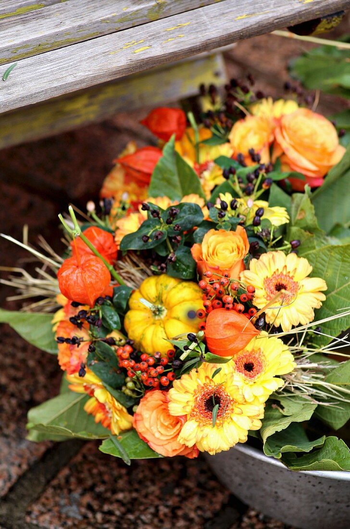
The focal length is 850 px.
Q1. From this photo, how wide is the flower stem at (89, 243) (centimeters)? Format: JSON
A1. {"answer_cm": 0.5}

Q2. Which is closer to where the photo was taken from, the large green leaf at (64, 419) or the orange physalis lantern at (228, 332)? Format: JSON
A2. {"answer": "orange physalis lantern"}

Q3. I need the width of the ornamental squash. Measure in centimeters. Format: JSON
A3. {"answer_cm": 7.8}

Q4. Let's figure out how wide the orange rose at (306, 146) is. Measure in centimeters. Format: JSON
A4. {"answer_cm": 7.1}

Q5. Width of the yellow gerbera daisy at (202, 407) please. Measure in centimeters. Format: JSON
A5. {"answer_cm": 7.9}

